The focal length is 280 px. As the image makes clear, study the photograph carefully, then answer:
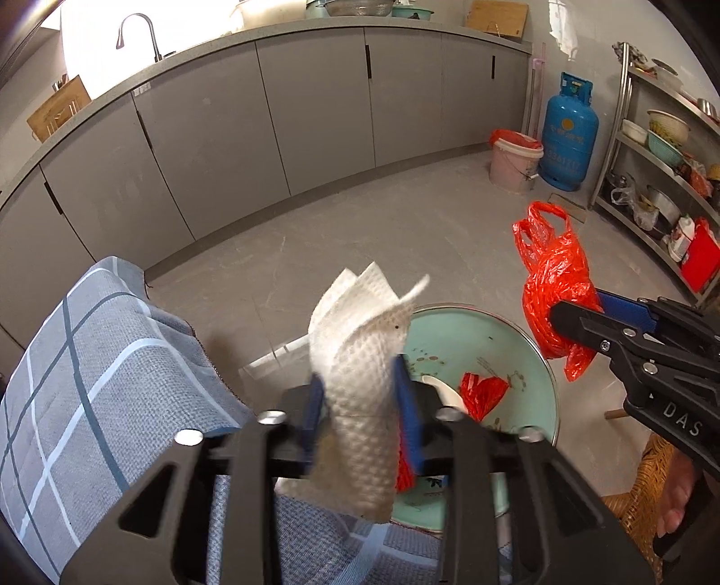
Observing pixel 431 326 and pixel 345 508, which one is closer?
pixel 345 508

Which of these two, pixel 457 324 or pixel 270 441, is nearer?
pixel 270 441

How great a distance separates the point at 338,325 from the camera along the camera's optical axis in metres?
0.118

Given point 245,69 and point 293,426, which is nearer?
point 293,426

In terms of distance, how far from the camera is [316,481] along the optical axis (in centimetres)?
8.8

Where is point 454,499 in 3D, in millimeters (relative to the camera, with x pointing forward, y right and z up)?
(44, 21, -43)

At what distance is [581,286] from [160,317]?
0.333m

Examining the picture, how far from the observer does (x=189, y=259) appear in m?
0.998

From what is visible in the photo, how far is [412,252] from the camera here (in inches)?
35.80

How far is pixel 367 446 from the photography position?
0.316ft

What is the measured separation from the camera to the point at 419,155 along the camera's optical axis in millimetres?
1222

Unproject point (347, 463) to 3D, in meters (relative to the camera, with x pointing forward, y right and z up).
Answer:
(0.094, -0.004, -0.065)

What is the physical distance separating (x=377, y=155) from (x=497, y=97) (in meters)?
0.885

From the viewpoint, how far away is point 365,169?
1.138 m

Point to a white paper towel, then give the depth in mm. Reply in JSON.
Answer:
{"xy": [360, 342], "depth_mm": 112}

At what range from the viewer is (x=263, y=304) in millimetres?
825

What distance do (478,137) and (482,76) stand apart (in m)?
0.389

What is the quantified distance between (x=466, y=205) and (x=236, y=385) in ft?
3.531
